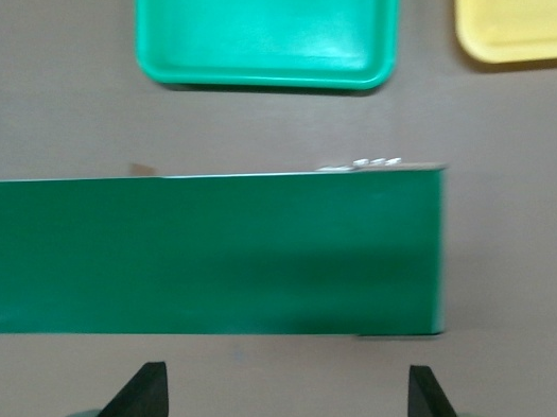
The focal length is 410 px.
### need to line the fingers up with the yellow tray near column 515, row 15, which way, left or right?
I'm going with right.

### After a 30 cm push forward along its pointing axis, is the end effector still shy of the yellow tray near column 515, row 15?
no

### Compute the lateral displacement of the green tray near column 317, row 252 from the center of the fingertips.
I'd say 1.2 cm to the right.

### Is the green tray near column 317, row 252 still farther away than 10 cm along the line the tool tip is pointing?
yes

### What's the gripper-frame vertical offset between the gripper's line and the yellow tray near column 515, row 15?
The yellow tray near column 515, row 15 is 23.7 cm up.

